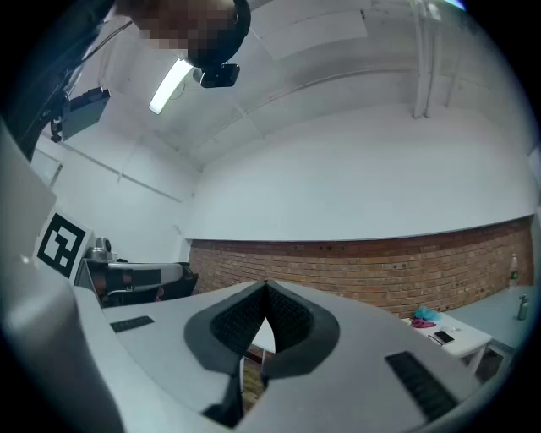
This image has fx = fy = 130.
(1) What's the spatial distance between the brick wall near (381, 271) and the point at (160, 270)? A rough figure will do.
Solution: About 1.3 m apart.
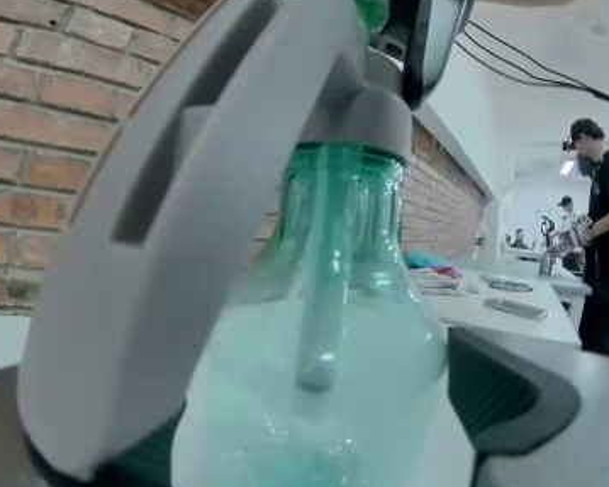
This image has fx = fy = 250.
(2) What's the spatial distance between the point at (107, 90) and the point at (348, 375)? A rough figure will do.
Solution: About 0.5 m apart.
